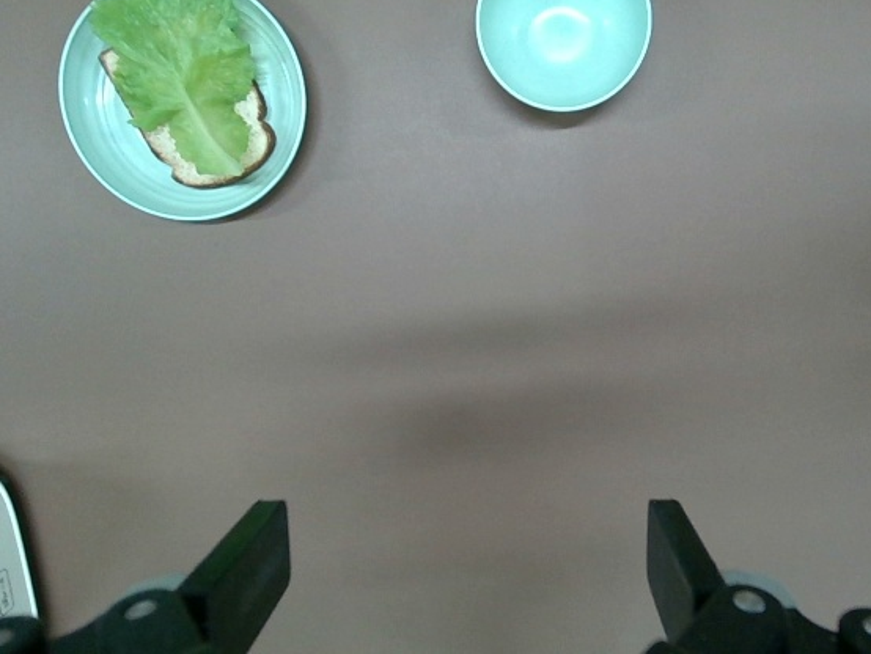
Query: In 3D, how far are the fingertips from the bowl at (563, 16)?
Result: 44.5 centimeters
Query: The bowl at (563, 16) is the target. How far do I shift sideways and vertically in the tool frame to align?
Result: right 5.6 centimeters, up 25.3 centimeters
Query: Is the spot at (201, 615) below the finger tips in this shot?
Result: yes
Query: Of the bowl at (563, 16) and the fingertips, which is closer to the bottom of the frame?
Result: the fingertips
